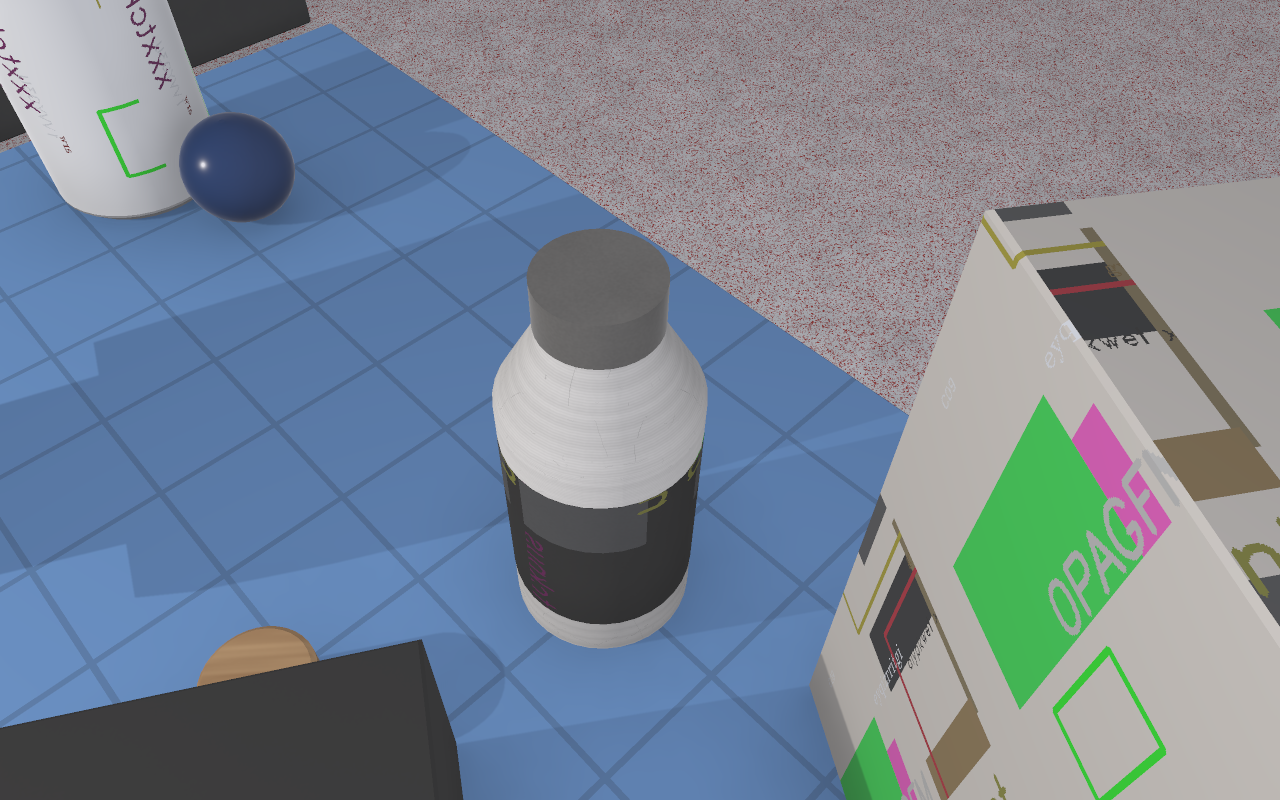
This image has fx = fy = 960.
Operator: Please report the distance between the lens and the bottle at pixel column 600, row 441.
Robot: 0.208 meters
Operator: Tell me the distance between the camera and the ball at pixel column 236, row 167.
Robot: 0.362 meters
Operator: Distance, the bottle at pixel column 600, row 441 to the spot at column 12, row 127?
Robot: 1.838 meters
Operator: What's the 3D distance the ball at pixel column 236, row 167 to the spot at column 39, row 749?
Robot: 0.235 meters
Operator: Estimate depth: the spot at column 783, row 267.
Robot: 1.471 meters
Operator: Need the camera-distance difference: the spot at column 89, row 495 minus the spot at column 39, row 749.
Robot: 0.114 meters
